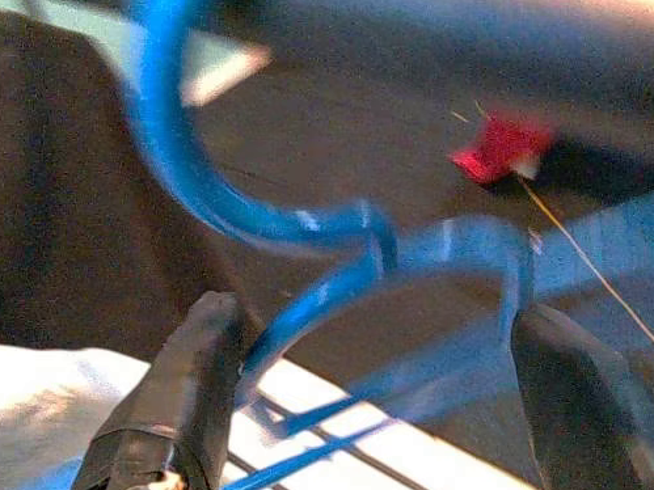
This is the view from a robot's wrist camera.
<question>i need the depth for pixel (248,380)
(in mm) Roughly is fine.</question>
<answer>96 millimeters.</answer>
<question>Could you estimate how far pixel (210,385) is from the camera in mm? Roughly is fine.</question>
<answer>75 millimeters.</answer>
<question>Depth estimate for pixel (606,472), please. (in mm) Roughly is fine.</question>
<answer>67 millimeters.</answer>
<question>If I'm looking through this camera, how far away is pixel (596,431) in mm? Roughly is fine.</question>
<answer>70 millimeters.</answer>
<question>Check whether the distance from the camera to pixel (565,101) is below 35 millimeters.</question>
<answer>Nope.</answer>
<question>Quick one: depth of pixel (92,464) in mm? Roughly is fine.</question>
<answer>68 millimeters.</answer>
